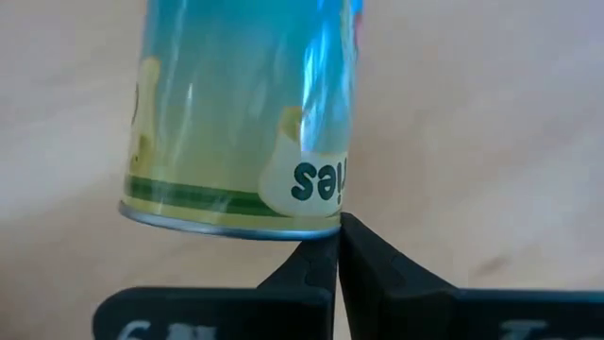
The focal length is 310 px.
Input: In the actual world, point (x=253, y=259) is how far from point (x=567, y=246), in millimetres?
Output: 194 mm.
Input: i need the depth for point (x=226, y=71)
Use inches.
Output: 3.3 in.
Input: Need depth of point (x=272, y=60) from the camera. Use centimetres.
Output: 8.8 cm.
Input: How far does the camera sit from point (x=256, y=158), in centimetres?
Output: 8.6 cm.
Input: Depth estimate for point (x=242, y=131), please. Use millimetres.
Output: 85 mm.
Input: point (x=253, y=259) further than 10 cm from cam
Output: Yes.
